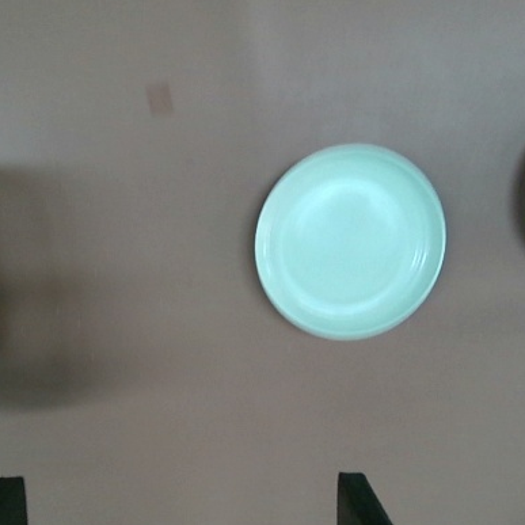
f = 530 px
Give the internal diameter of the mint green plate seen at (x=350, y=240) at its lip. Roughly 185 mm.
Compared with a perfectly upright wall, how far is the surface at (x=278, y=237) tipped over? Roughly 76 degrees.
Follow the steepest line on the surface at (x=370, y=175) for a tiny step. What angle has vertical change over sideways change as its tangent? Roughly 16 degrees.
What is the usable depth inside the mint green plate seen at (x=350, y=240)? Roughly 12 mm.
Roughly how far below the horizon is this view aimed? Roughly 79 degrees.
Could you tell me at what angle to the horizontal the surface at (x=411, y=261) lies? Roughly 13 degrees.
